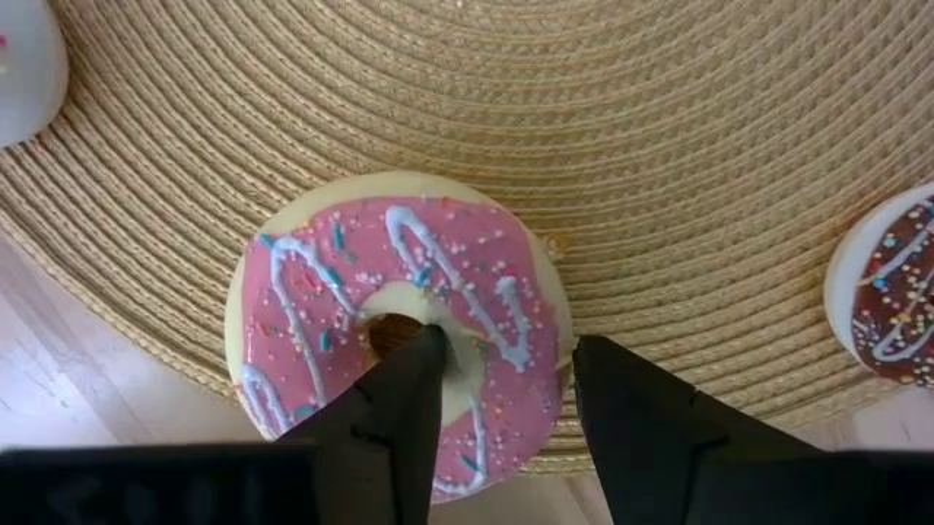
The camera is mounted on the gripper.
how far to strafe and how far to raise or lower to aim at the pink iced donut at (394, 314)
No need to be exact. left 3 centimeters / up 1 centimeter
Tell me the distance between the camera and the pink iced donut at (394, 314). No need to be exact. 11 centimeters
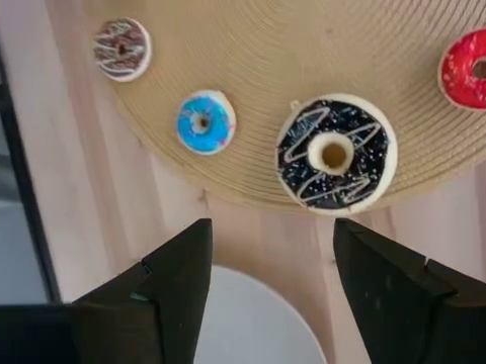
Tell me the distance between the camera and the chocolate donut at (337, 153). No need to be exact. 23 centimeters
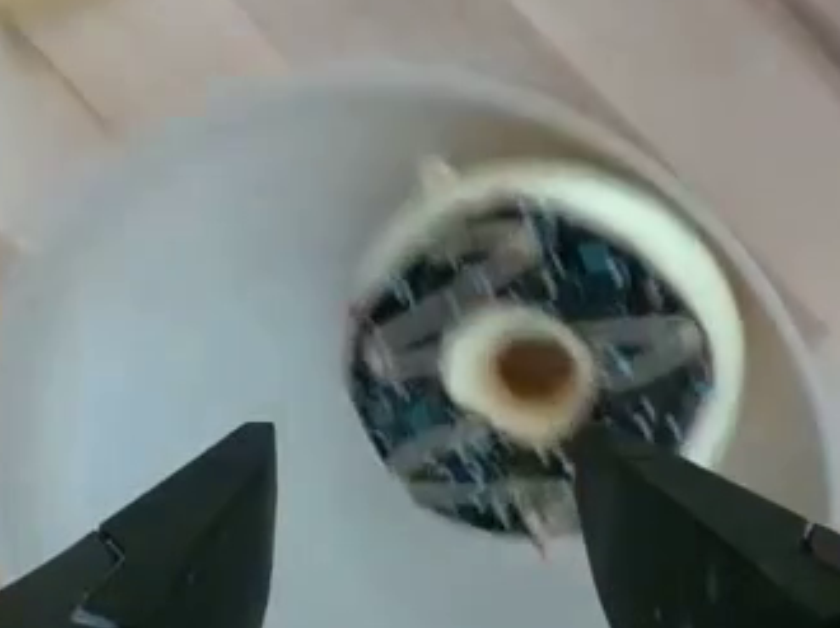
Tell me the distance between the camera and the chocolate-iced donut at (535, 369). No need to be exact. 17 centimeters
